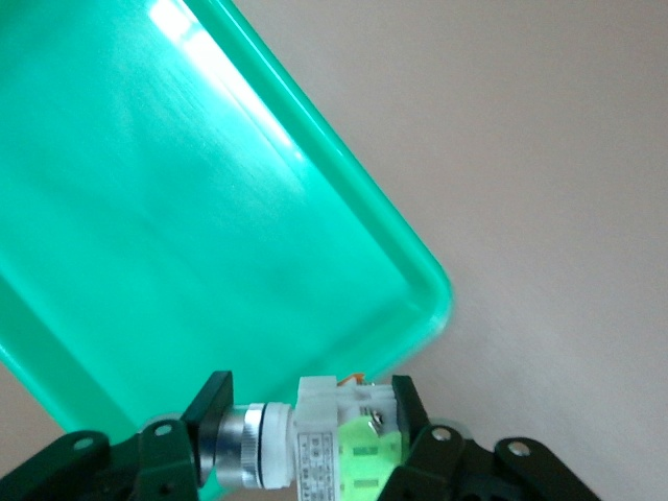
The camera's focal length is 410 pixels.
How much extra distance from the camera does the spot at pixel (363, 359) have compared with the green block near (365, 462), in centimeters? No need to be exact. Approx. 13cm
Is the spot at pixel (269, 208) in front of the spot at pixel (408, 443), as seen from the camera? No
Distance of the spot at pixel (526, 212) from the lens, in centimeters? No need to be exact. Approx. 26cm
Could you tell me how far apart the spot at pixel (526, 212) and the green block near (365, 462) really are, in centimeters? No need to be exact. Approx. 20cm
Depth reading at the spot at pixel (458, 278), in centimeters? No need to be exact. Approx. 27cm
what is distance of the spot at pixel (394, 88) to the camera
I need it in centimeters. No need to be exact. Approx. 25cm
